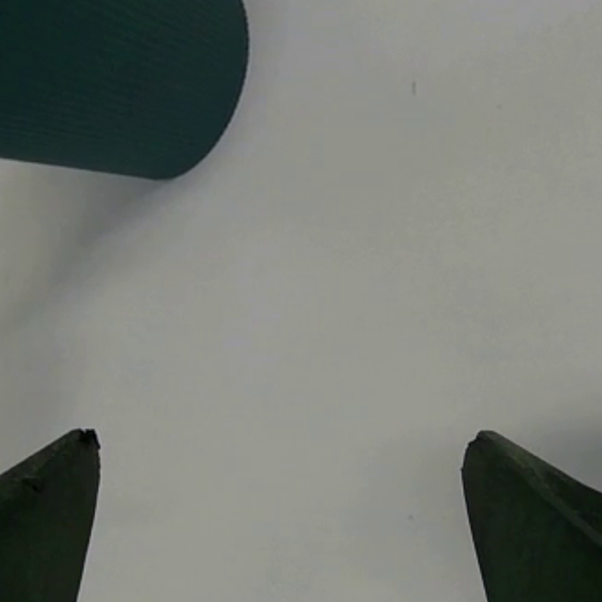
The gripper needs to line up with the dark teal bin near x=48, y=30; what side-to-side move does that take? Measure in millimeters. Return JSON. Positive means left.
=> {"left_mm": 129}
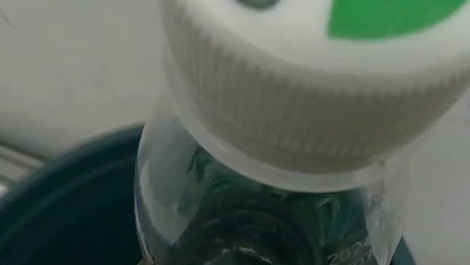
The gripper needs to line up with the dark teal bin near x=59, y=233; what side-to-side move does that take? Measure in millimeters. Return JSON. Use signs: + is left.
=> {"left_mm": 113}
